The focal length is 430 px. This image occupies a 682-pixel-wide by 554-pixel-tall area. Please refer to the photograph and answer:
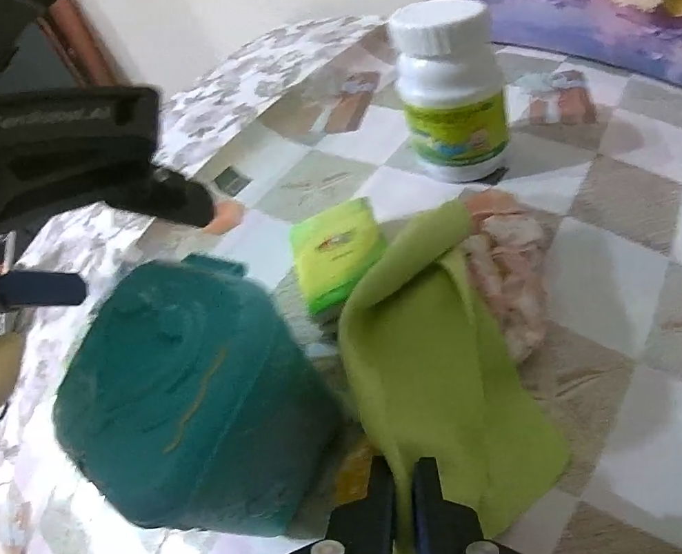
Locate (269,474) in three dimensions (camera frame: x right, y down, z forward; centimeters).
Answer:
(-2.6, 6.6, 13.2)

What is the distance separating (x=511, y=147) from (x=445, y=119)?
72 mm

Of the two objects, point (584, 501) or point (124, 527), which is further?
point (124, 527)

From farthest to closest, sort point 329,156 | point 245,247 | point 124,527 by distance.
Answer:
1. point 329,156
2. point 245,247
3. point 124,527

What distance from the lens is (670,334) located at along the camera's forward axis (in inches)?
5.91

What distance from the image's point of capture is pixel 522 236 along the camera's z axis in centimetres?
19.6

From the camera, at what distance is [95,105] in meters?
0.09

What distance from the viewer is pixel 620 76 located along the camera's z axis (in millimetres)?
283

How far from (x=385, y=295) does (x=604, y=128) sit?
22.7 cm

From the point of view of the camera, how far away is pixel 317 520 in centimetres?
15.6

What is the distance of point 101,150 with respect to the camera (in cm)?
9.8

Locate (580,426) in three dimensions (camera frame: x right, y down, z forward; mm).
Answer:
(96, 57, 143)

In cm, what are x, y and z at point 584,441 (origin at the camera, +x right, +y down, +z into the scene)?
(9.6, 6.3, 13.9)

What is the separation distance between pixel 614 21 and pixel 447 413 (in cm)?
37.2

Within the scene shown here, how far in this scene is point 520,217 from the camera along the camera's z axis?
21.4 cm

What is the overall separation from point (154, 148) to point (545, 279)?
176 millimetres

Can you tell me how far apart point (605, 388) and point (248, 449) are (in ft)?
0.47

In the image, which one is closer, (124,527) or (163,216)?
(163,216)

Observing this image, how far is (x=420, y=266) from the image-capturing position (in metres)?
0.14

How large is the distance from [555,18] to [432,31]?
23.7cm

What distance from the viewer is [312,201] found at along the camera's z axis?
27.9cm

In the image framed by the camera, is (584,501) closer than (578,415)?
Yes

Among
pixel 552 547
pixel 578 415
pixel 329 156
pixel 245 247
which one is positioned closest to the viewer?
pixel 552 547
